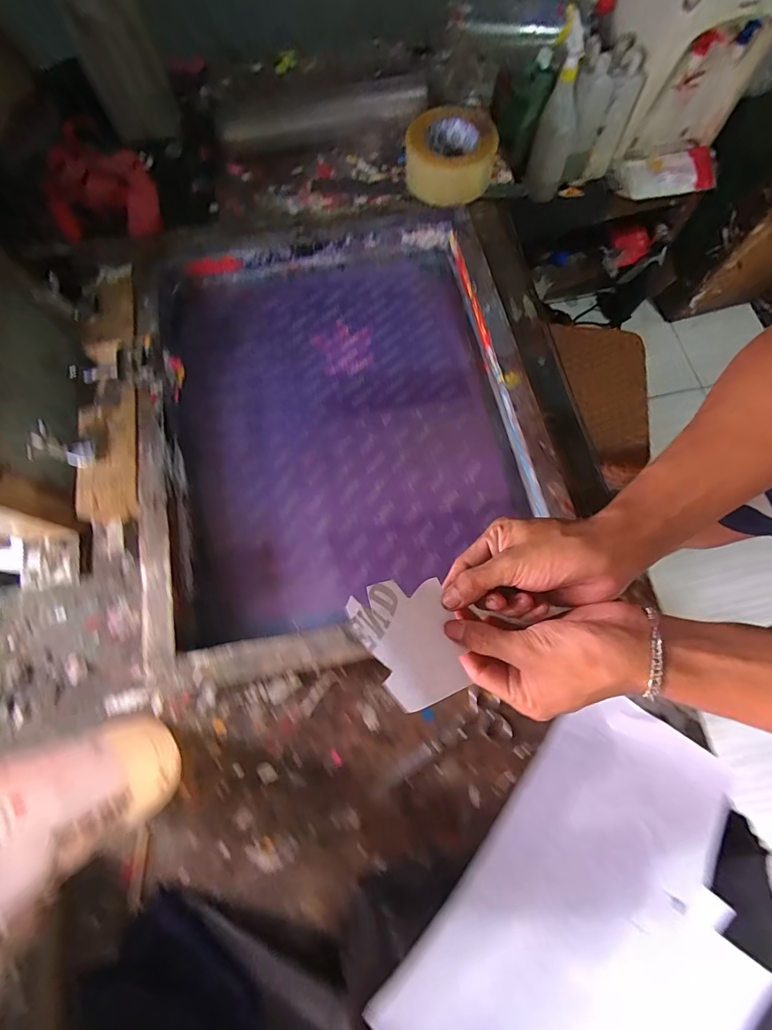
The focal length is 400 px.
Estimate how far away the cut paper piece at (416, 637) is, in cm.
26.8
